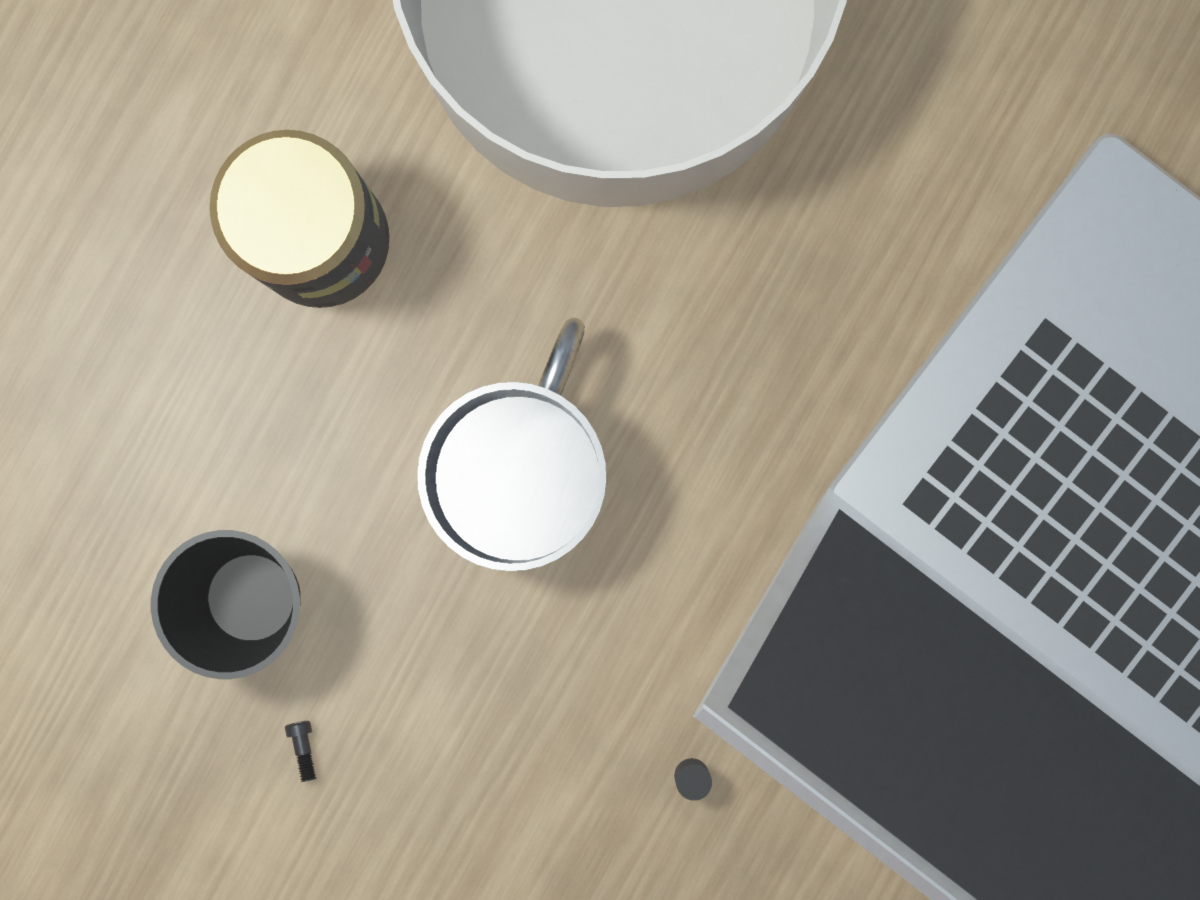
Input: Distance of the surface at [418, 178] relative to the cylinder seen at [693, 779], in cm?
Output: I'd say 31.3 cm.
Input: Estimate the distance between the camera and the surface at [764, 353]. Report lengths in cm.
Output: The depth is 107.6 cm.
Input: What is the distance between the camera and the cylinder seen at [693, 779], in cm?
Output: Maybe 104.5 cm.
